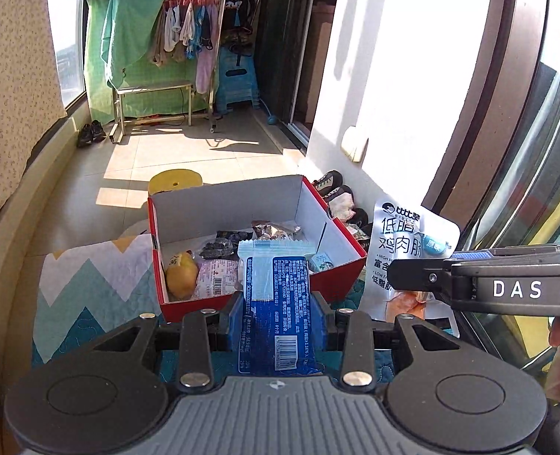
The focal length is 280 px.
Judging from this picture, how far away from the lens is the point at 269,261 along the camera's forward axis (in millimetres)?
150

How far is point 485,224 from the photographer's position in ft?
2.013

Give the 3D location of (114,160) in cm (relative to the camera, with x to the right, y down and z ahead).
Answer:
(-96.9, -40.0, 138.5)

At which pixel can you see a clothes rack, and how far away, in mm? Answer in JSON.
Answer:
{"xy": [216, 49], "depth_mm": 1477}

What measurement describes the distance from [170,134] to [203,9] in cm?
86.6

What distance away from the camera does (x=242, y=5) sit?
1553 mm

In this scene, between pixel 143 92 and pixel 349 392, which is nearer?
pixel 349 392

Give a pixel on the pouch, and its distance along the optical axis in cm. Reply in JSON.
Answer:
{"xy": [402, 251], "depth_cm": 20.5}

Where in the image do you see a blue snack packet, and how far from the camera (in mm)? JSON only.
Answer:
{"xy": [276, 300], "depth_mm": 135}

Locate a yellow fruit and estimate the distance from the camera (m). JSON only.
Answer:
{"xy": [182, 275], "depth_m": 0.375}

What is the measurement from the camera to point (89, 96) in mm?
1540

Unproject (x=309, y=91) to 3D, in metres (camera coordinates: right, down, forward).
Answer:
(0.212, -0.958, 1.781)

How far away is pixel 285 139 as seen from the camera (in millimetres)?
1757

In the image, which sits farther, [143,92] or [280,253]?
[143,92]

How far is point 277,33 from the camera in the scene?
1.548 metres

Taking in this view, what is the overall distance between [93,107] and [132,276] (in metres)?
1.946

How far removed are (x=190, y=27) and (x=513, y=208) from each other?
69.48 inches

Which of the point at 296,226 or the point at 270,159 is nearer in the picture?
the point at 296,226

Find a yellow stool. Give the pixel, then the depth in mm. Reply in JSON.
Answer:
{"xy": [175, 179], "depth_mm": 939}

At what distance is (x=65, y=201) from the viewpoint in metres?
1.068

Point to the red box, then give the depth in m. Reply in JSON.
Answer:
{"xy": [339, 277], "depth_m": 0.370}

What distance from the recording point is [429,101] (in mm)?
622

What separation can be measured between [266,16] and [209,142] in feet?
3.578
